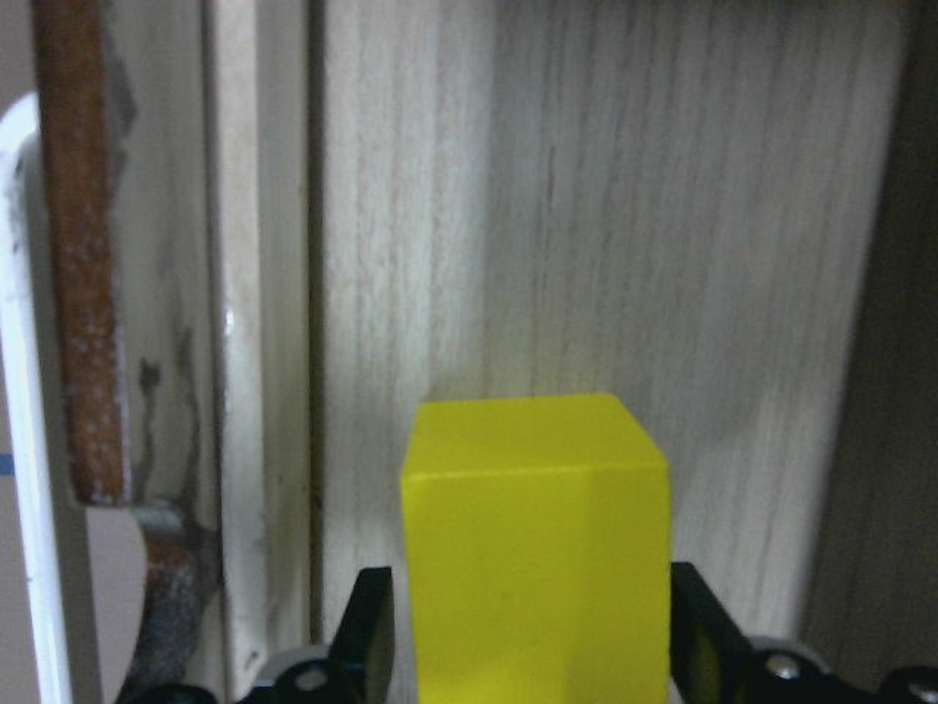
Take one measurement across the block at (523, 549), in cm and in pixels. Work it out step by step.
Real size ≈ 4.9 cm
Edges: (405, 549), (670, 549)
Size in pixels = 670 - 405 = 265 px
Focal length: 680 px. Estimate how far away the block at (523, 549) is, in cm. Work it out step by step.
Distance = focal length · real size / size in pixels = 680 · 4.9 / 265 = 12.6 cm
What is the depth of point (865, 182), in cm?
16.1
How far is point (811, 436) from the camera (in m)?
0.174
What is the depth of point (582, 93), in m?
0.156
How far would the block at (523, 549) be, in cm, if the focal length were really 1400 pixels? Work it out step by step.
Distance = focal length · real size / size in pixels = 1400 · 4.9 / 265 = 25.9 cm
